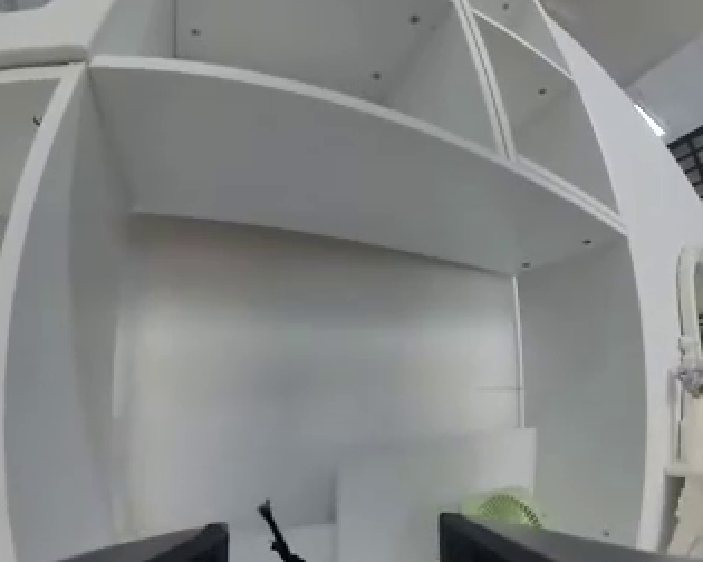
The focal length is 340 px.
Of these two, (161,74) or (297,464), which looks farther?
(297,464)

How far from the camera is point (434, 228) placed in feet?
1.601

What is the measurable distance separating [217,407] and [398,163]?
37.5 cm

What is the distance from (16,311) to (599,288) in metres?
0.694

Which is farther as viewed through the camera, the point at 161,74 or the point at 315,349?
the point at 315,349

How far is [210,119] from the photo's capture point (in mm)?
276

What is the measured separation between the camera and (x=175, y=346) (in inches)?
16.35

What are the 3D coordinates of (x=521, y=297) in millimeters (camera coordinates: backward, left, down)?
(-646, -340, 25)

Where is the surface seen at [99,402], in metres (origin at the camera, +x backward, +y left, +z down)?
(-0.266, 0.250, 0.111)

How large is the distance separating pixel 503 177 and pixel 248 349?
387mm

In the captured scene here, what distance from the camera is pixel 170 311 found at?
42.7cm

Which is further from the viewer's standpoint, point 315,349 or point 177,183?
point 315,349

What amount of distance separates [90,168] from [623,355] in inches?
27.31

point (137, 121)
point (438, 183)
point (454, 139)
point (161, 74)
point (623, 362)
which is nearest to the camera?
point (161, 74)

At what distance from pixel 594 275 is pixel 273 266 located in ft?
1.709

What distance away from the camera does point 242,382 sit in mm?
434

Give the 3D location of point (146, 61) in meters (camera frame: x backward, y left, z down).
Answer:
(-0.218, 0.150, -0.175)

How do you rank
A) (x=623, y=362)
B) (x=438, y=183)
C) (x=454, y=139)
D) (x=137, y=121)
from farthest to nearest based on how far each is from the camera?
(x=623, y=362)
(x=438, y=183)
(x=454, y=139)
(x=137, y=121)

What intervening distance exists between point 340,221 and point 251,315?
182 millimetres

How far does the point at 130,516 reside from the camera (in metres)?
0.321

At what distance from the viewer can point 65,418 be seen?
0.191 meters

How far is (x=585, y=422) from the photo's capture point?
466mm

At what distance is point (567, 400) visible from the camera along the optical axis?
1.666 ft
